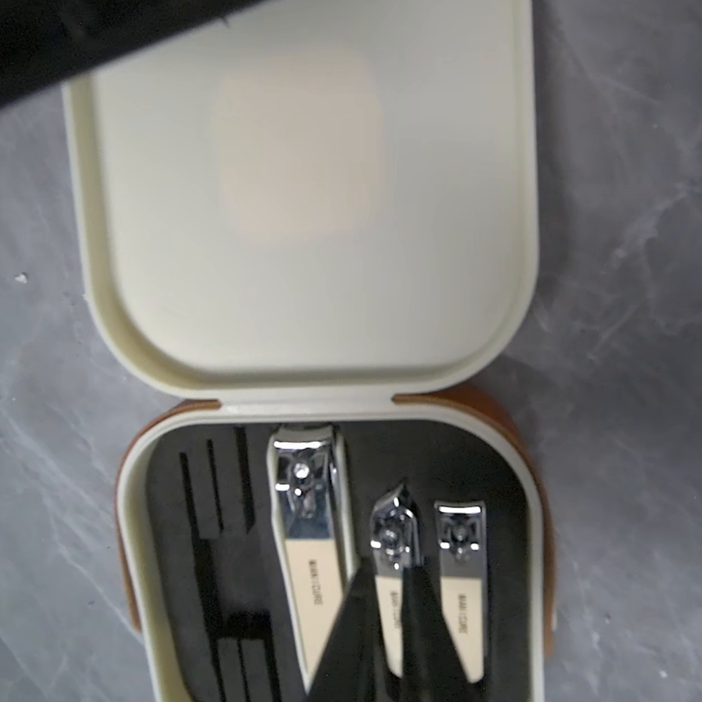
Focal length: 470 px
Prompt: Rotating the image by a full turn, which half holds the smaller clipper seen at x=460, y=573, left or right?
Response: Right.

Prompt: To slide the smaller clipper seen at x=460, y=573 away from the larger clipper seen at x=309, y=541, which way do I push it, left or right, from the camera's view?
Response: Right.

